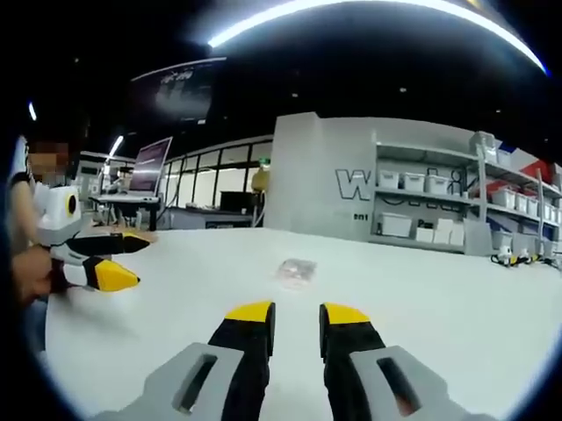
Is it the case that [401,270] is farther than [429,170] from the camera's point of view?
No

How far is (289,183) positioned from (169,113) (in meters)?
3.53

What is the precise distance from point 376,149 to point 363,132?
1.28m

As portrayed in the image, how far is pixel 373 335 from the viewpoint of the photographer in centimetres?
6.5

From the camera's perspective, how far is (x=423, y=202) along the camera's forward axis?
3.05m

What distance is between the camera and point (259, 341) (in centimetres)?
6.8

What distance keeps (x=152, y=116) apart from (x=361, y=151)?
3.77 metres

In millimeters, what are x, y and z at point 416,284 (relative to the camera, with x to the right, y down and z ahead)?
(274, 148, 321)

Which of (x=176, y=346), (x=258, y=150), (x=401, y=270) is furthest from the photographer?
(x=258, y=150)

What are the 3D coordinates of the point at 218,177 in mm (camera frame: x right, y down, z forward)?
(-2002, -1087, 4730)

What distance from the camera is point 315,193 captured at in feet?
12.68

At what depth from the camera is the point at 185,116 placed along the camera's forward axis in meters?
0.56

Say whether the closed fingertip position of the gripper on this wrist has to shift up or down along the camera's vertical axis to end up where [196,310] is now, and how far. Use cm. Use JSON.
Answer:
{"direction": "down", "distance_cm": 5.8}

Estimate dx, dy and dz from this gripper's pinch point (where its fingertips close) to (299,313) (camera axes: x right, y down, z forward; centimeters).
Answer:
(0.0, 7.0, 9.1)

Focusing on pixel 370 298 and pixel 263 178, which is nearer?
pixel 370 298

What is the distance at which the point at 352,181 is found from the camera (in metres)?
3.63

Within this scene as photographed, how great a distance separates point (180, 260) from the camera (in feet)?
1.14

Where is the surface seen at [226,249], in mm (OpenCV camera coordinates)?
(-189, 95, 516)

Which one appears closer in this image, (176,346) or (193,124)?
(176,346)

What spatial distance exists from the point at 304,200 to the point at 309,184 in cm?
35.6

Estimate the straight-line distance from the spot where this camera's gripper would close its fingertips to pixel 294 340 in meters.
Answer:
0.08

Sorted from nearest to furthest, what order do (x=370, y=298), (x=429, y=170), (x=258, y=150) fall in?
1. (x=370, y=298)
2. (x=429, y=170)
3. (x=258, y=150)

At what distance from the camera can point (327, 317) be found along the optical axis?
8.8 centimetres

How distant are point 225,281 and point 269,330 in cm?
24.0

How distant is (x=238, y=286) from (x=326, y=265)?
0.26 meters

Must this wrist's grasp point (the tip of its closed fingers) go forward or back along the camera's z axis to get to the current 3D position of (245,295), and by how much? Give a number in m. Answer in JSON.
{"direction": "forward", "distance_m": 0.126}

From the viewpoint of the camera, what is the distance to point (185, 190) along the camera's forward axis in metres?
4.99
